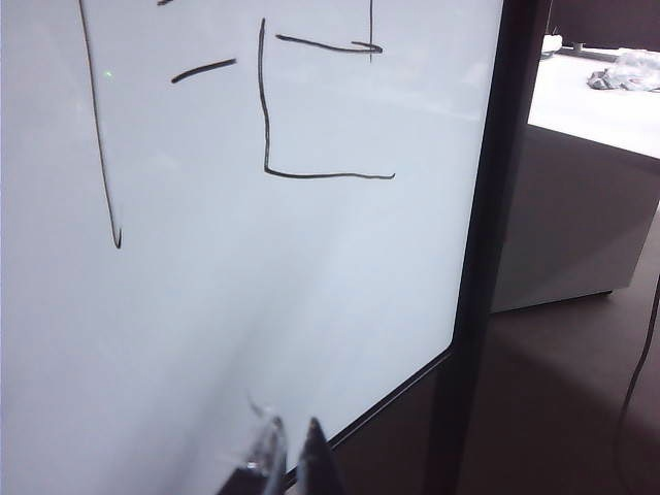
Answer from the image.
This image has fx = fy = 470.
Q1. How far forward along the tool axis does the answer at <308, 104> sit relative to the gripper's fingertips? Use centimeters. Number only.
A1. 17.9

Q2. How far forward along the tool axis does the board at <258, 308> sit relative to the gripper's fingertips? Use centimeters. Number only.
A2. 15.4

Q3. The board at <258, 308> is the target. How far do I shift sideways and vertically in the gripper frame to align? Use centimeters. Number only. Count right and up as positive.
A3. -3.9, -8.2

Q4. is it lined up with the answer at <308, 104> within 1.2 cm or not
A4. nope

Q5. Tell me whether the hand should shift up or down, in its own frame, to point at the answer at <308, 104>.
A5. up

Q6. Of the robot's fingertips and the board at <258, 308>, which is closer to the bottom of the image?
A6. the robot's fingertips

